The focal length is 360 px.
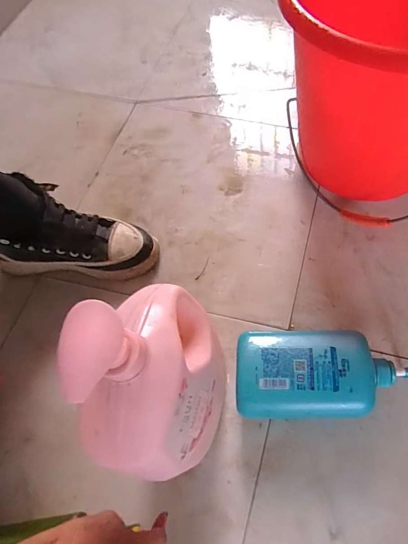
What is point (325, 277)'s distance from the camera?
1.735 feet

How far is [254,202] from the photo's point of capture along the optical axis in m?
0.614

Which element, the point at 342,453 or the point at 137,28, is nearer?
the point at 342,453

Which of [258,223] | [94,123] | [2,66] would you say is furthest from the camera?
[2,66]

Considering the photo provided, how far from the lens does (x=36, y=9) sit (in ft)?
3.254

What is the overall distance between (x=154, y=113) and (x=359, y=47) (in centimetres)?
50.2

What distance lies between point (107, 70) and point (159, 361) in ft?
2.588

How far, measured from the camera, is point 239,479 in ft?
1.427

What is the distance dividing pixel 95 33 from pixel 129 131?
394mm

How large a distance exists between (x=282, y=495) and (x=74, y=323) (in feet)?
1.141

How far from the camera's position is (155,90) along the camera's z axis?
778 mm

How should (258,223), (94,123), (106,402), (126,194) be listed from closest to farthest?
(106,402)
(258,223)
(126,194)
(94,123)

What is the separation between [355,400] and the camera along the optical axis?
0.382m

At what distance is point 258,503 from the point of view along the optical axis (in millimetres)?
419

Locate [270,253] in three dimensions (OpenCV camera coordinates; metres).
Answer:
(0.111, -0.029, 0.563)

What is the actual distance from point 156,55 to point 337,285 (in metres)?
0.681

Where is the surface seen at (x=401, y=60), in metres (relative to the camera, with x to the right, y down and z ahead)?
(0.191, -0.204, 0.314)

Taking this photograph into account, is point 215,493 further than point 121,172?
No

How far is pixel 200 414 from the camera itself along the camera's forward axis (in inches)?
14.19

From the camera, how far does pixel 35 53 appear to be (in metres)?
0.906

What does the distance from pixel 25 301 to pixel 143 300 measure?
0.382 m

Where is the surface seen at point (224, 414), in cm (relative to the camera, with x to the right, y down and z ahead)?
(3.2, 18.7, 46.8)

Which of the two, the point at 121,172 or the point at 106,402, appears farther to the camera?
the point at 121,172
